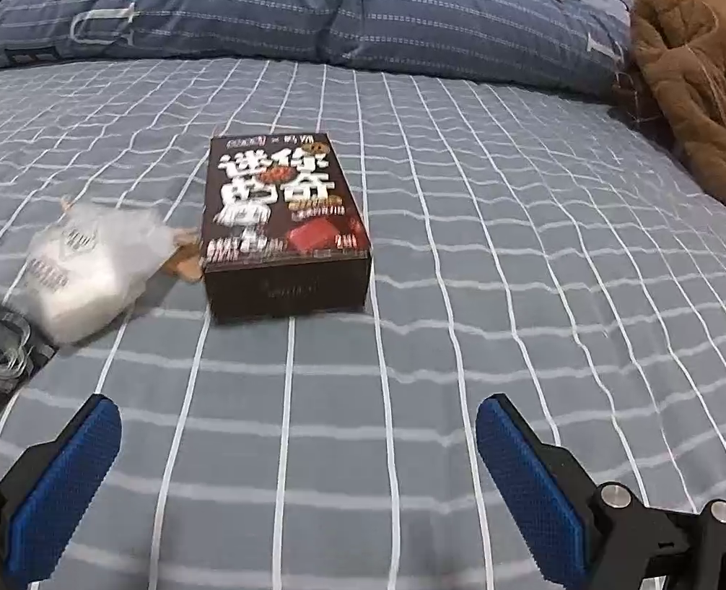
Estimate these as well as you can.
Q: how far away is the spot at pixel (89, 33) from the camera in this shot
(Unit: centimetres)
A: 60.4
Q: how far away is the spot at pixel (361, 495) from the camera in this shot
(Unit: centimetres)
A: 18.0
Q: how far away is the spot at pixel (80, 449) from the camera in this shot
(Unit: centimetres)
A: 7.9
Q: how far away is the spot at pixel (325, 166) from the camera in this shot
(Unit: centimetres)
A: 28.9
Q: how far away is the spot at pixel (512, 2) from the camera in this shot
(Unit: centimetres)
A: 64.2
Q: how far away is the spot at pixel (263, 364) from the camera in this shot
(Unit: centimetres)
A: 22.8
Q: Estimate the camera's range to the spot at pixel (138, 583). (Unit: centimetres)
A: 12.9
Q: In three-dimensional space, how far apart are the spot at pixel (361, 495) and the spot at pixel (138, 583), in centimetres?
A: 10.1
